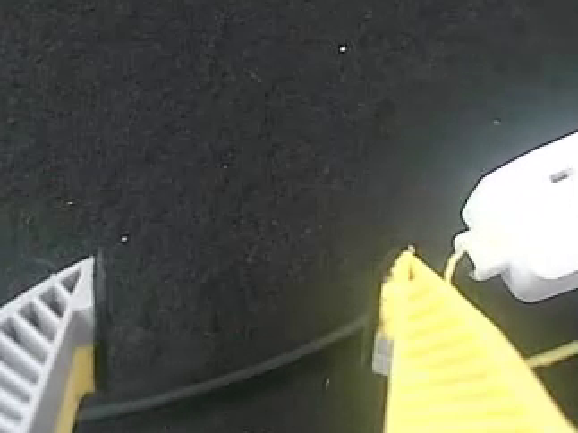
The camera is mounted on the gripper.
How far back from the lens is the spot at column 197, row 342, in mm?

Around 186 mm.

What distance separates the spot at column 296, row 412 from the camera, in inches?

I'd say 7.2 in.

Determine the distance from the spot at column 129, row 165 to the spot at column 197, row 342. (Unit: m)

Estimated: 0.050 m.

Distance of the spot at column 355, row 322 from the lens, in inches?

It's 7.6 in away.

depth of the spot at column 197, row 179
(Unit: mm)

Maybe 206 mm.

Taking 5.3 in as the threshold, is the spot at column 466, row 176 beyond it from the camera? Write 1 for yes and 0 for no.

1

